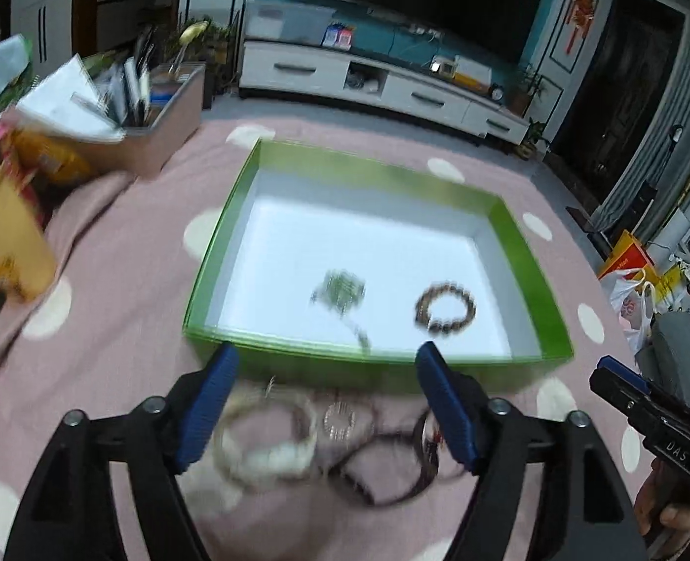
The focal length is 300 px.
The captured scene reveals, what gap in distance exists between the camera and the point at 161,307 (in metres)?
0.207

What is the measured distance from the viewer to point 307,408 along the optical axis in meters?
0.173

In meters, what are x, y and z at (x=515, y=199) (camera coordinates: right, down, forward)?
(0.330, -0.151, 0.502)

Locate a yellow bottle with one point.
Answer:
[5,229]

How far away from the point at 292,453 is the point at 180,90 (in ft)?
1.289

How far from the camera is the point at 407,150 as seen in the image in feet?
1.594

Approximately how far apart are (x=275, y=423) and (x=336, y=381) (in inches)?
2.06

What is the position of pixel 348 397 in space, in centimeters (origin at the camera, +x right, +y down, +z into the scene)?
(0.3, 8.3, 20.5)

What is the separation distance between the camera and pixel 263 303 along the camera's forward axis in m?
0.235

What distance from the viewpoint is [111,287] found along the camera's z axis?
0.660 ft

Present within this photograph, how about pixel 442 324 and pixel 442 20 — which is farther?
pixel 442 20

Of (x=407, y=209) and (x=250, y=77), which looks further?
(x=250, y=77)

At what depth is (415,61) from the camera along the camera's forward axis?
1.654 metres

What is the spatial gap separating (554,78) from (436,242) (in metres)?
2.693

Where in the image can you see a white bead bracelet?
(271, 461)

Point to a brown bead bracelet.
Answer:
(424, 316)

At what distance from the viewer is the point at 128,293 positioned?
20.4 cm

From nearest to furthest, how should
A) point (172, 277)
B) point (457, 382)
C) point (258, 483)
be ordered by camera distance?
point (457, 382) < point (258, 483) < point (172, 277)

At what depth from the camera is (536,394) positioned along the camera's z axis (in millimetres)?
245

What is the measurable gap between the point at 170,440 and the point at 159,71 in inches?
18.62

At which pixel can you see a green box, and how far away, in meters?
[517, 243], 0.279 meters
